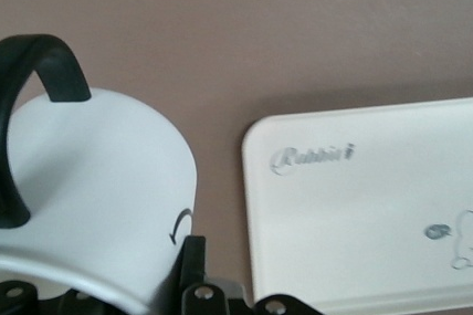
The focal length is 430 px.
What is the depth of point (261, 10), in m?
0.431
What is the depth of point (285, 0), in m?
0.432
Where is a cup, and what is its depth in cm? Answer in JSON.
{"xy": [74, 187], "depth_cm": 13.0}
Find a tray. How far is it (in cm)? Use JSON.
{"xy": [389, 209], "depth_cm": 44.6}
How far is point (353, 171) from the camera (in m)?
0.441
